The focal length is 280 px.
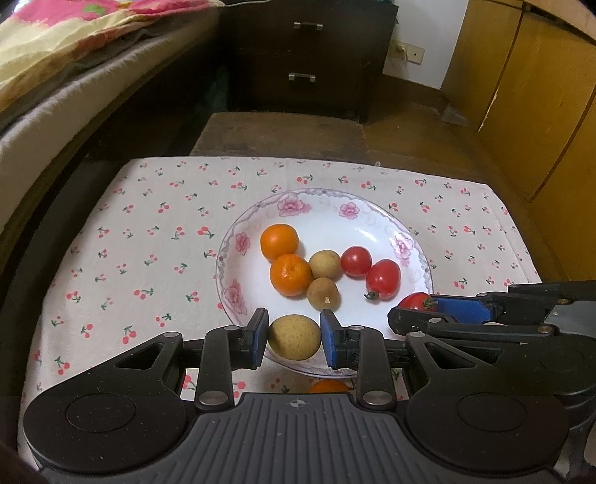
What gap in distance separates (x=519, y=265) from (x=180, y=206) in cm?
43.9

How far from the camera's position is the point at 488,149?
2.740 ft

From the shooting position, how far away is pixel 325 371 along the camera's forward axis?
177 millimetres

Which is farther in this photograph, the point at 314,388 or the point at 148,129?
the point at 148,129

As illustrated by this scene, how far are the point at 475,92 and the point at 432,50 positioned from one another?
0.343m

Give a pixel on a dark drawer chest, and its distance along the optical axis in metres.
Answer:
(309,56), 0.766 metres

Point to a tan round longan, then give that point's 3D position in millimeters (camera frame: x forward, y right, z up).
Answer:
(294,337), at (141, -1, -45)

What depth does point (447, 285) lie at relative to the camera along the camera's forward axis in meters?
0.265

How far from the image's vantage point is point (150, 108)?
0.403m

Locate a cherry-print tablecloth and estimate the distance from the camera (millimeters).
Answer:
(142,238), 261 millimeters

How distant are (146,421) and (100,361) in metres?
0.195

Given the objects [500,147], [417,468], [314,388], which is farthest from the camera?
[500,147]

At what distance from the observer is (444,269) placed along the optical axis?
276mm

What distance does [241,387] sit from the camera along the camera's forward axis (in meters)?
0.192

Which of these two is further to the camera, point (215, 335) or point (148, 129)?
point (148, 129)

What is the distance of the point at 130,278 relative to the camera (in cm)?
23.1

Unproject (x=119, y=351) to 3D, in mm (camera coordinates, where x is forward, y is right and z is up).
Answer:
(188, -150, -84)

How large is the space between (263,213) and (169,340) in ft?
0.611

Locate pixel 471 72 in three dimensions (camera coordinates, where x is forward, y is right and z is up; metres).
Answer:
(0.847, 0.755, 0.780)

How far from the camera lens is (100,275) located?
0.743ft

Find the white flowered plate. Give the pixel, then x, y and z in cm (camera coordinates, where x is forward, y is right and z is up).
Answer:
(238,272), at (23.1, -4.9, -1.7)
